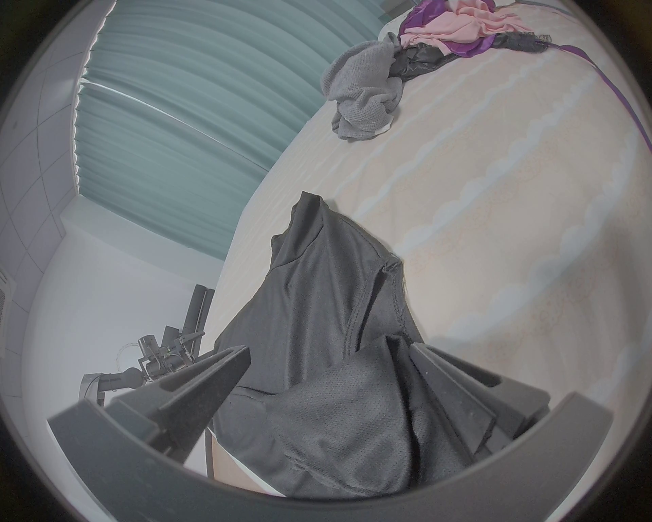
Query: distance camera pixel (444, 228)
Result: Estimated at 11.5 cm.
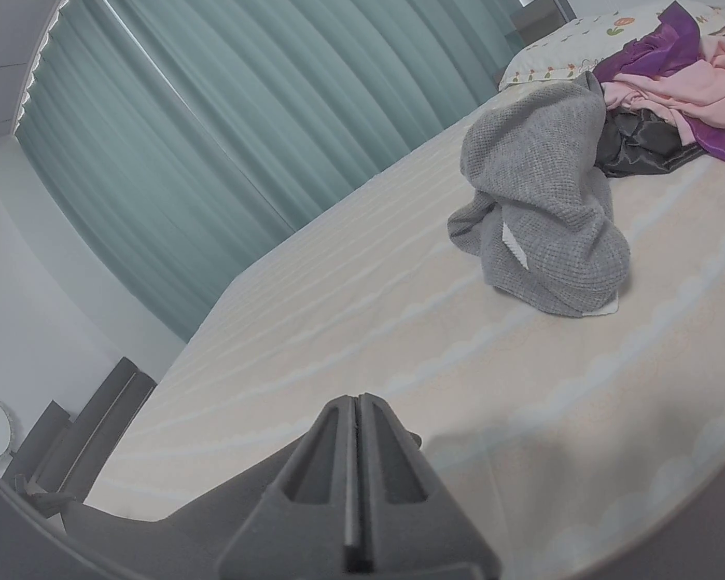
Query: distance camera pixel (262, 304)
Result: Estimated at 66.7 cm.
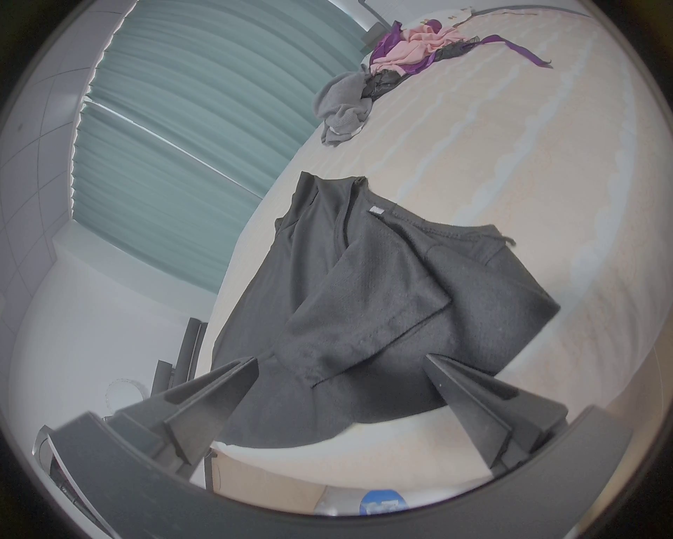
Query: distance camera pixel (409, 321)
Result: Estimated at 9.7 cm.
